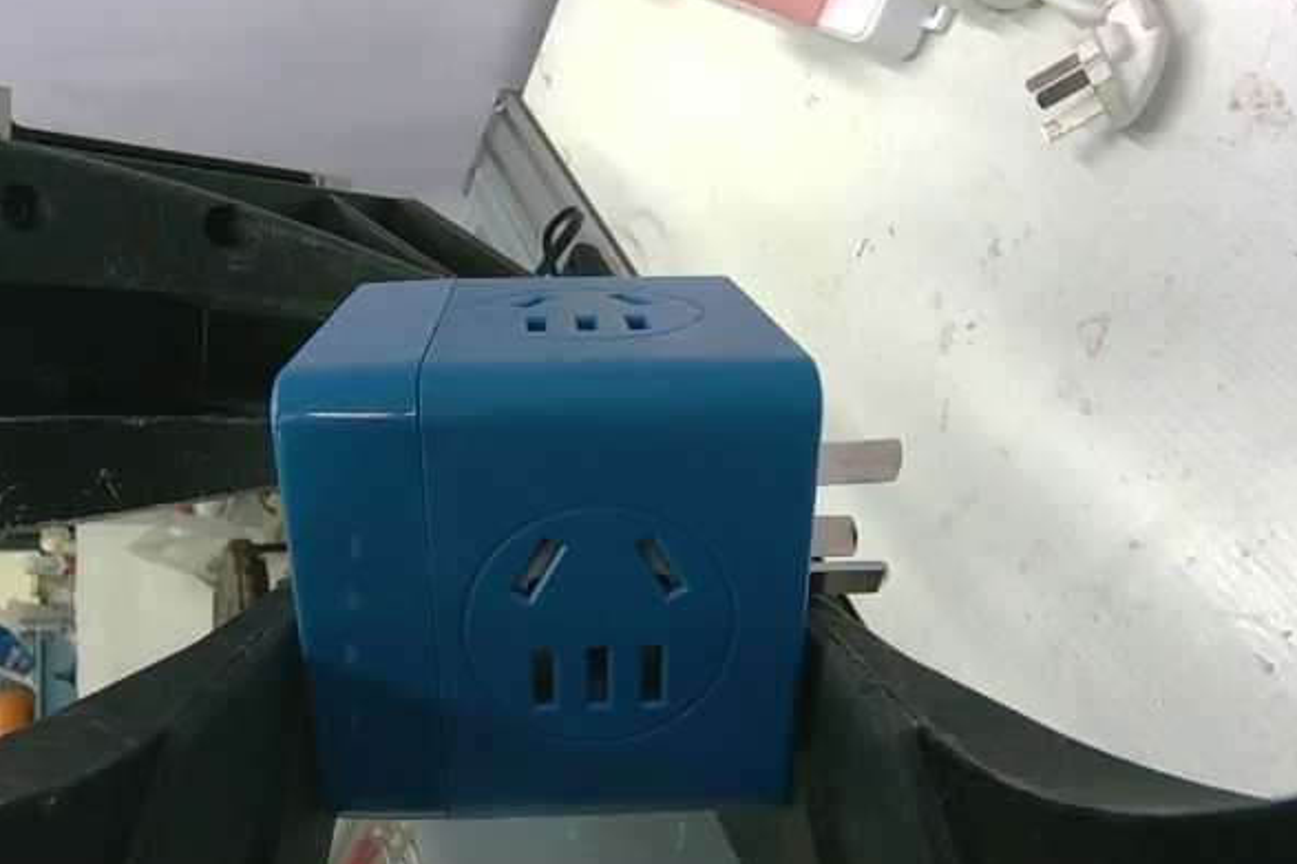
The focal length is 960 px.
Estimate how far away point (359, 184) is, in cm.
73.6
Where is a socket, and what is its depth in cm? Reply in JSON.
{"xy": [573, 557], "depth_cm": 10.6}
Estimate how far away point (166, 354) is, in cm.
18.0
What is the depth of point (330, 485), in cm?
10.2
